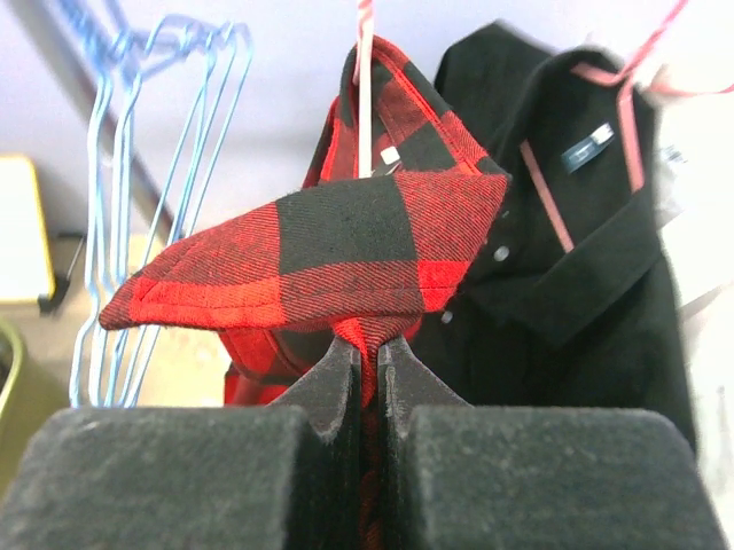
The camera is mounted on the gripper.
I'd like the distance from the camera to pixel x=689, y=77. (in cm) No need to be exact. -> 31 centimeters.
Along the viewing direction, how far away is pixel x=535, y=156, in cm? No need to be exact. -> Maybe 39 centimeters.
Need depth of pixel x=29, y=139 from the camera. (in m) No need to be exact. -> Depth: 0.62 meters.
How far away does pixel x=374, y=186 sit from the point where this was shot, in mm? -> Depth: 117 millimeters.
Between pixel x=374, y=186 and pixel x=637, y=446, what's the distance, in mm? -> Just about 94 millimeters.
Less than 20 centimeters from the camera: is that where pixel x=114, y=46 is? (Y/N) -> N.
